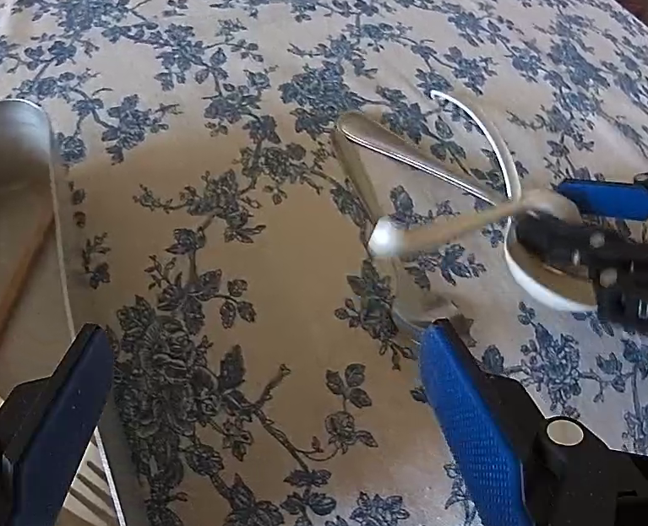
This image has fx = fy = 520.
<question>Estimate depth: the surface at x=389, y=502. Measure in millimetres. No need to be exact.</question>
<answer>177mm</answer>
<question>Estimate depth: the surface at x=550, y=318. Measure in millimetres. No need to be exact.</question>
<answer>231mm</answer>
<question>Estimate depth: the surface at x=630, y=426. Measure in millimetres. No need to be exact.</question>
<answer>202mm</answer>
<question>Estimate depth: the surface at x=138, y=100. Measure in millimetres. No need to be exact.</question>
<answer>283mm</answer>
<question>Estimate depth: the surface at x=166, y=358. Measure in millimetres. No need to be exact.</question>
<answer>198mm</answer>
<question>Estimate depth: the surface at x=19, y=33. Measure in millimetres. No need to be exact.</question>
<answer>312mm</answer>
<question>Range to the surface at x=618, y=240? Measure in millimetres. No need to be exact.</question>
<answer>190mm</answer>
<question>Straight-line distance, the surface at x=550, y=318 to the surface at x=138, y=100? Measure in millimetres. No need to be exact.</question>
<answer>255mm</answer>
